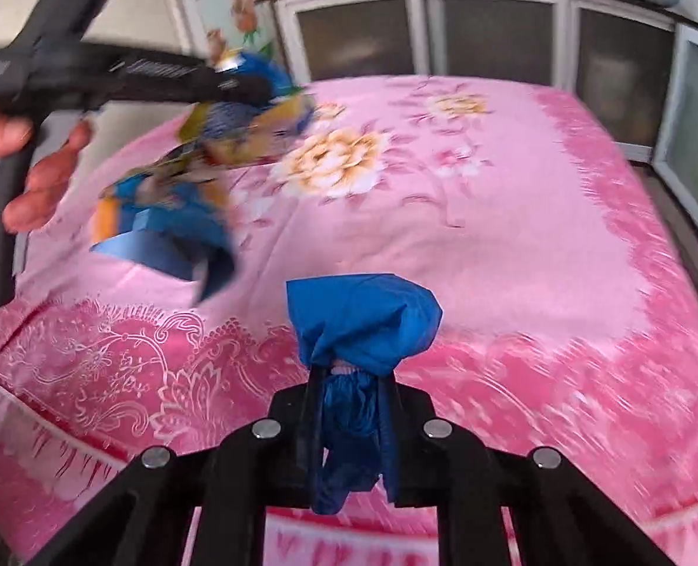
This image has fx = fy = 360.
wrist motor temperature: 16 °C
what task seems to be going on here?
handling crumpled cloth-like items with two grippers
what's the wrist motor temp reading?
The wrist motor temperature reads 16 °C.
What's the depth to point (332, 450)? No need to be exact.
10 cm.
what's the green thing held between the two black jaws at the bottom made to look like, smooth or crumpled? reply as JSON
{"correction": "the thing in the bottom jaws is blue, not green", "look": "crumpled"}
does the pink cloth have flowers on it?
yes, it does
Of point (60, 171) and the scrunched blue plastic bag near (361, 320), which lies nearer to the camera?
The scrunched blue plastic bag near (361, 320).
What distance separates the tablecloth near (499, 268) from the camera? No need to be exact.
25 cm.
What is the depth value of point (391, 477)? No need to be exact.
7 cm.
